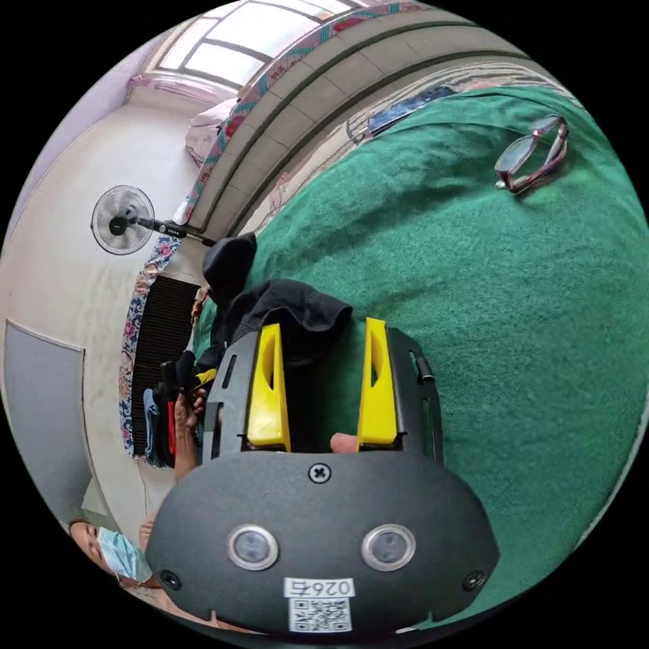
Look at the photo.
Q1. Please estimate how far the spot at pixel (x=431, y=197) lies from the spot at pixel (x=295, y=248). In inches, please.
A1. 7.3 in

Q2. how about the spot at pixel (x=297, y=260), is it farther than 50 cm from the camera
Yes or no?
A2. No

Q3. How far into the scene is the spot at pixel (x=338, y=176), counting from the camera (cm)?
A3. 20.9 cm

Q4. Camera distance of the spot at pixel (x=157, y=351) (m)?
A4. 0.914 m

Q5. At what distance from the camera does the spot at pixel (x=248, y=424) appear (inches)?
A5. 2.5 in

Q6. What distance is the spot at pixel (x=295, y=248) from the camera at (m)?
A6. 0.255 m

